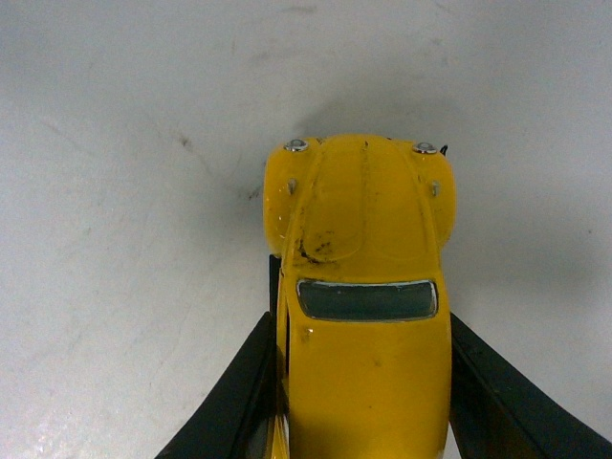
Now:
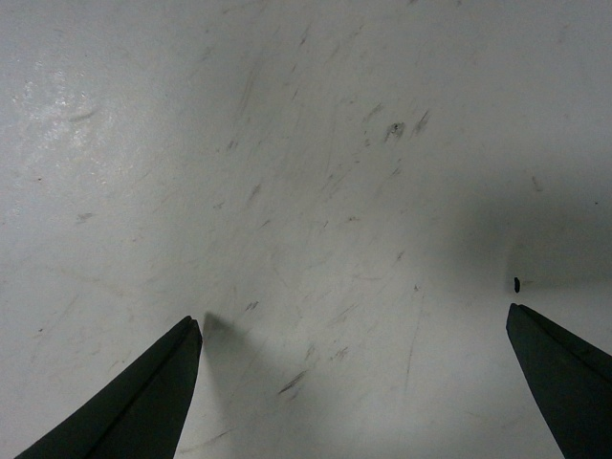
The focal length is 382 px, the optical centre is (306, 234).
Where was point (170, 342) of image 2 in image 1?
on the gripper
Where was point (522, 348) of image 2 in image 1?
on the gripper
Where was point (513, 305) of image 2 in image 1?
on the gripper
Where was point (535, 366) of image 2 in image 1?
on the gripper
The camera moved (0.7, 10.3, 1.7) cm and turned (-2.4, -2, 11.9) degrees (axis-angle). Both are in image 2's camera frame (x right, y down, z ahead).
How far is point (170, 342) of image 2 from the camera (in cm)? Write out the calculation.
Same point in image 1: it moves with the camera, so can't triangulate
Depth ≈ 8.5 cm
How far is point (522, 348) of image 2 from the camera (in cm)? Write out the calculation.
Same point in image 1: it moves with the camera, so can't triangulate
Depth ≈ 9.3 cm
